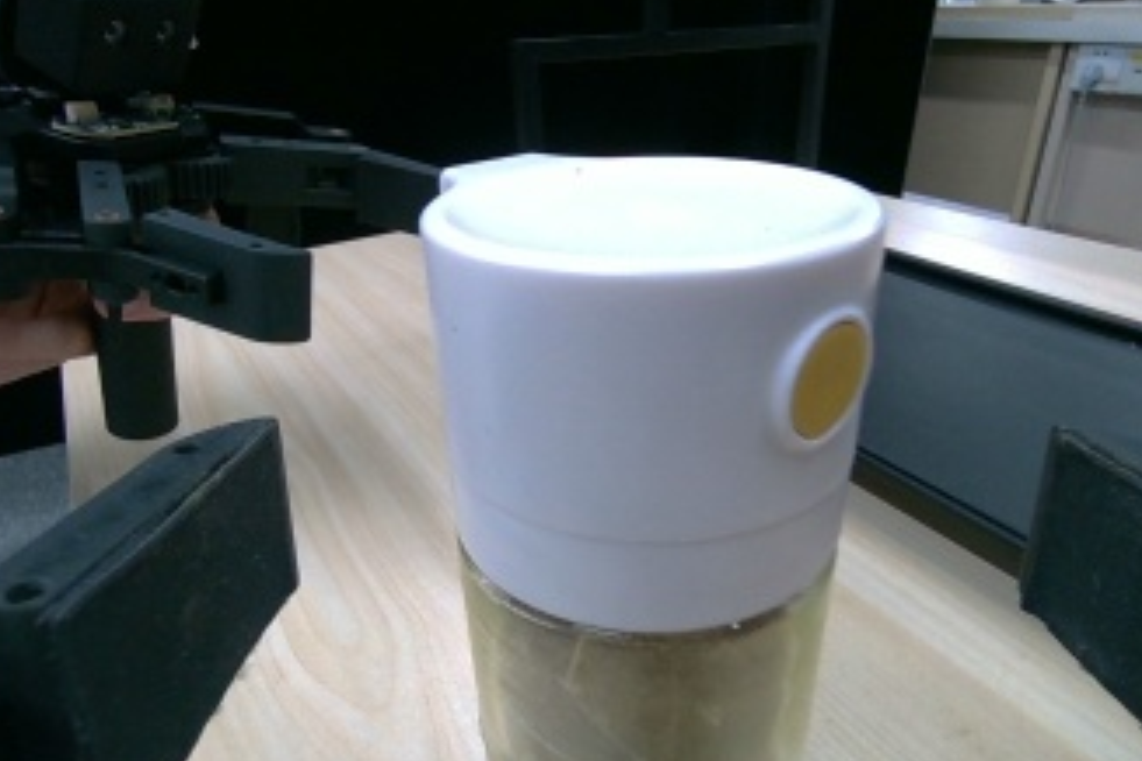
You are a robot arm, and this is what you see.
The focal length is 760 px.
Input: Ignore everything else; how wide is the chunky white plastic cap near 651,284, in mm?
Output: 53 mm.
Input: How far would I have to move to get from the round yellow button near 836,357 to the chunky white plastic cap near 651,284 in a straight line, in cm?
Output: 2.6 cm.
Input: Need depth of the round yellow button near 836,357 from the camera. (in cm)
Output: 9.1 cm.
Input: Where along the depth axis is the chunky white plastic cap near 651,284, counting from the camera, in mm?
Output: 81 mm.
